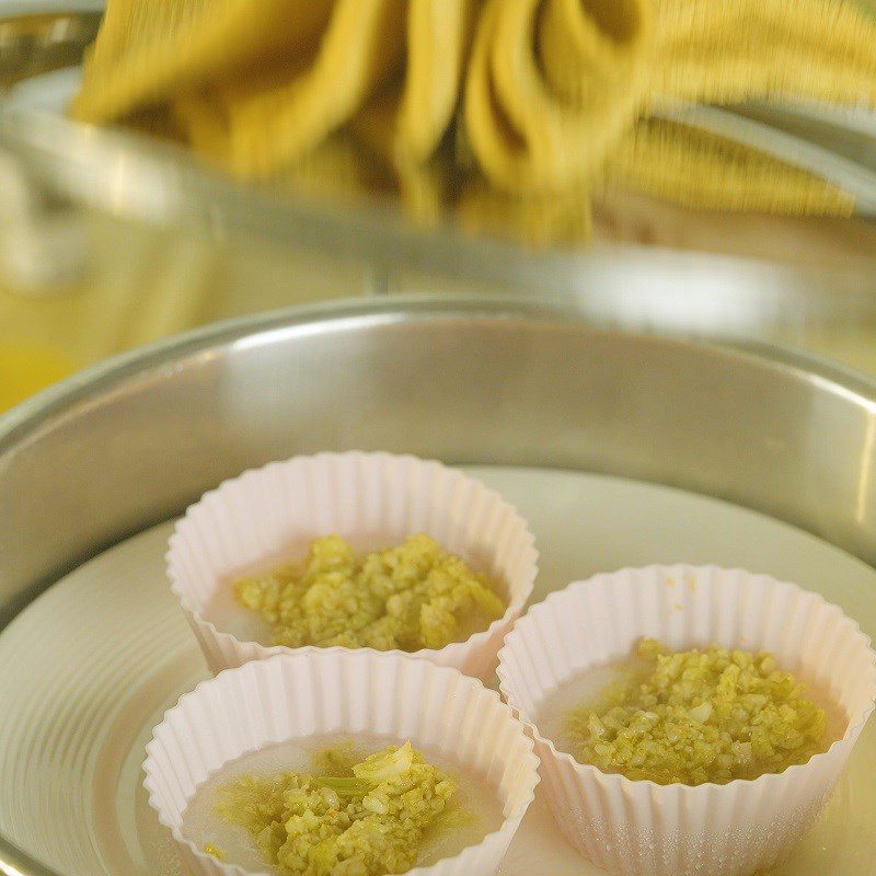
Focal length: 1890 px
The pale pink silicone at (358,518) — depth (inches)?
14.7 in
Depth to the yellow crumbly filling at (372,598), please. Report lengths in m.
0.348 m
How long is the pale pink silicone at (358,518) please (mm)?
70 mm
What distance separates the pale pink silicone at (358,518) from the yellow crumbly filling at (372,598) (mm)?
30 mm
